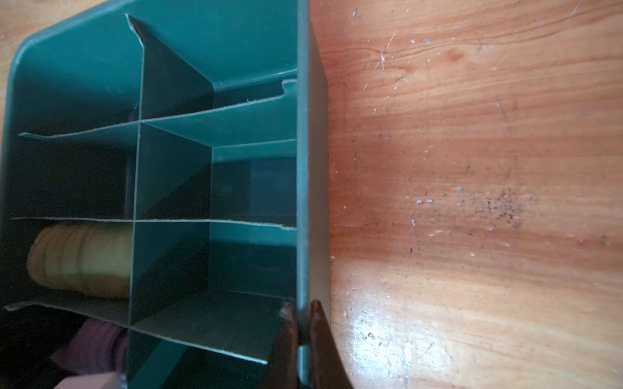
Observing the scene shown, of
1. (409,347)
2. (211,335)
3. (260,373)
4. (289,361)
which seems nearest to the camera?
(289,361)

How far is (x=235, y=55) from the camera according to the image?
167 mm

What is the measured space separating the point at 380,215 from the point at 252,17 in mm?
147

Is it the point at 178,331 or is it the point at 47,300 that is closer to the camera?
the point at 178,331

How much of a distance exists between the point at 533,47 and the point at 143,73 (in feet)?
0.806

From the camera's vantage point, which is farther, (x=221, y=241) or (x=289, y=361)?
(x=221, y=241)

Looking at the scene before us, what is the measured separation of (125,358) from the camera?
135 millimetres

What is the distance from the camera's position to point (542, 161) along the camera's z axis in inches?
5.09

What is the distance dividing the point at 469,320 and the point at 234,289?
0.167 m

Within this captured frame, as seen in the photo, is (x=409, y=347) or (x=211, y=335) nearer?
(x=211, y=335)

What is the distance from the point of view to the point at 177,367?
0.158 metres

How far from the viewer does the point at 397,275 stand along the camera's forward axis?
0.149 metres

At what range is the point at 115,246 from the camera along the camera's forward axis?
0.150 m

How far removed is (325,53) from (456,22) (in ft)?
0.298

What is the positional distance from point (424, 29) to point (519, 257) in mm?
152

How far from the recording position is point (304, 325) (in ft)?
0.269

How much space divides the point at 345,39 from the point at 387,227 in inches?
5.48

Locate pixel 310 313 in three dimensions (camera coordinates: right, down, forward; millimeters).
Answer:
(2, 45, 84)

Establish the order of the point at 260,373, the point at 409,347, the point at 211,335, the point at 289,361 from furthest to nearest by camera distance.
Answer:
the point at 260,373, the point at 409,347, the point at 211,335, the point at 289,361

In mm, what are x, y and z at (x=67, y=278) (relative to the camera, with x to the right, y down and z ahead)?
(-168, 60, 154)

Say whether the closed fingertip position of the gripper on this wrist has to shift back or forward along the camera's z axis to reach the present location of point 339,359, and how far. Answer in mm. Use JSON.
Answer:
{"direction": "back", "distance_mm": 31}

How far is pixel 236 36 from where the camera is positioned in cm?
15.0

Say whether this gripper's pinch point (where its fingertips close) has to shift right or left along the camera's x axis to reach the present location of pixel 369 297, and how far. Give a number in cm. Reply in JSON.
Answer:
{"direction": "right", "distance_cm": 4.7}

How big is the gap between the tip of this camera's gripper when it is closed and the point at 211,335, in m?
0.065

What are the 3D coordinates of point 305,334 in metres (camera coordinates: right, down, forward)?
(0.000, 0.051, 0.081)

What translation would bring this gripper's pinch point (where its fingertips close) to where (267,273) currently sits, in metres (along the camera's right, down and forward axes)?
(-0.028, 0.013, 0.080)

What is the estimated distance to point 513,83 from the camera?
136 millimetres
